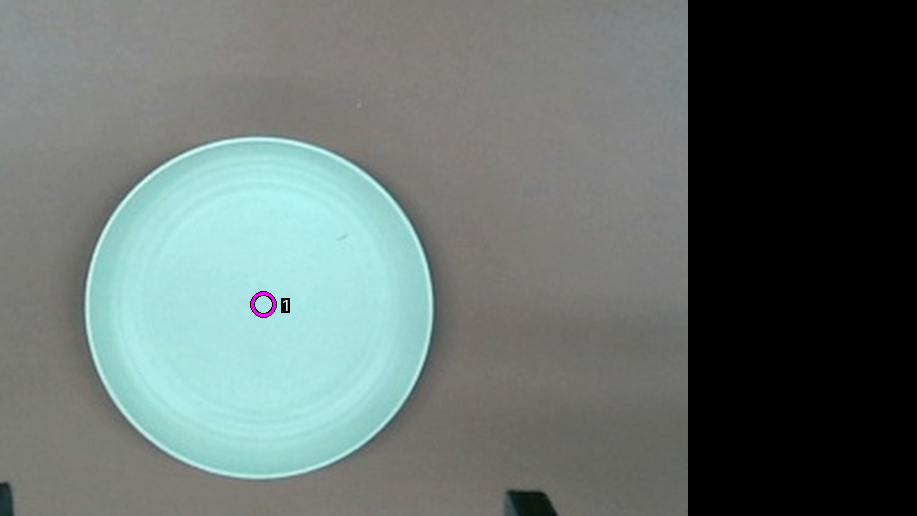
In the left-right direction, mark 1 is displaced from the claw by 1.0 inches to the left.
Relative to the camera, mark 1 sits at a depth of 22.0 inches.
